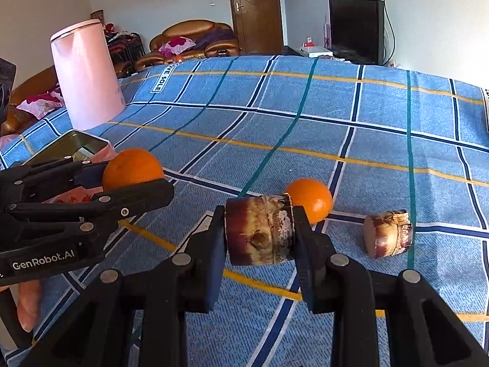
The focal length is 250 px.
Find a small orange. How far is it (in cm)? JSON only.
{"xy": [310, 194], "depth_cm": 18.1}
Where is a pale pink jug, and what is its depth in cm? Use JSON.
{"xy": [87, 81], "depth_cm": 38.3}
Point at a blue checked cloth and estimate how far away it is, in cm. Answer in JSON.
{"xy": [390, 138], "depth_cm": 27.4}
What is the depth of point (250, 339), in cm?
11.6
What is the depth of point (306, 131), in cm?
31.1
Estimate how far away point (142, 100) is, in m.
0.479
